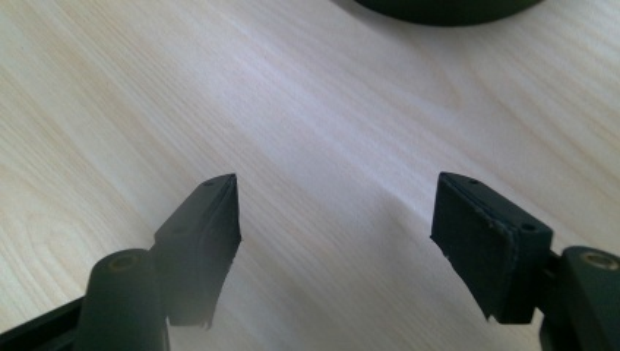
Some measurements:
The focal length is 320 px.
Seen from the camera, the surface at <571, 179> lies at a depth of 131 millimetres.
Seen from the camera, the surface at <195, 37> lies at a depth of 152 millimetres.
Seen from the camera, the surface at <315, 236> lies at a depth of 135 millimetres.
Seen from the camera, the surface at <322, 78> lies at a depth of 145 millimetres.
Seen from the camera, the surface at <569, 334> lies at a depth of 60 millimetres.
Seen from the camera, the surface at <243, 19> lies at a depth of 152 millimetres.
